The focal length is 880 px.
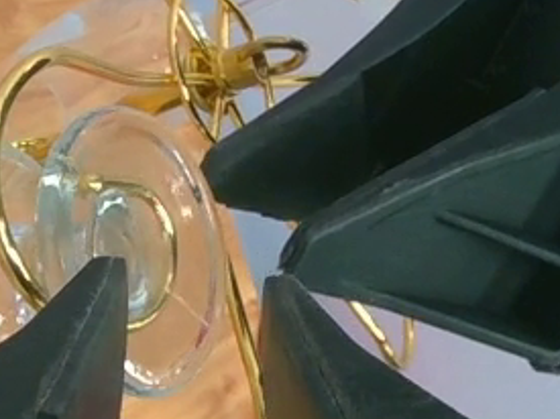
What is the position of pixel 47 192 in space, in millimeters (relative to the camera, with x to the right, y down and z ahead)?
(-42, -3, 155)

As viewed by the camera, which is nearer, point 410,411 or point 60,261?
point 410,411

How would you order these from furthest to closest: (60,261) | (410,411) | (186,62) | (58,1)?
(58,1) > (186,62) > (60,261) > (410,411)

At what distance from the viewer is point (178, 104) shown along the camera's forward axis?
256 millimetres

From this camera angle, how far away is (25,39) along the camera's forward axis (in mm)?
674

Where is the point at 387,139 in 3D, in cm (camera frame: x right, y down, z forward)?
(2.7, -1.8, 22.7)

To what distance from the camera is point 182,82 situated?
24.9 centimetres

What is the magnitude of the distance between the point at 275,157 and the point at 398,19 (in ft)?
0.164

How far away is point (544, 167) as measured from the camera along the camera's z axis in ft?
0.662

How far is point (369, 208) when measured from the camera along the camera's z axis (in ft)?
0.584

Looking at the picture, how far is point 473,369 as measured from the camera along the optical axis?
0.894 m

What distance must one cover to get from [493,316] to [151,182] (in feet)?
0.291

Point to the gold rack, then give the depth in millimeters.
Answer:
(235, 57), 255 millimeters

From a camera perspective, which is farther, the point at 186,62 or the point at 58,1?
the point at 58,1

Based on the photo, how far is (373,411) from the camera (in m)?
0.085

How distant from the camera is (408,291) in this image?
19.6 centimetres

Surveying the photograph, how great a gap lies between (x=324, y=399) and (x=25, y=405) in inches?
1.14

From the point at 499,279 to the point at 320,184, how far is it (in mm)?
47
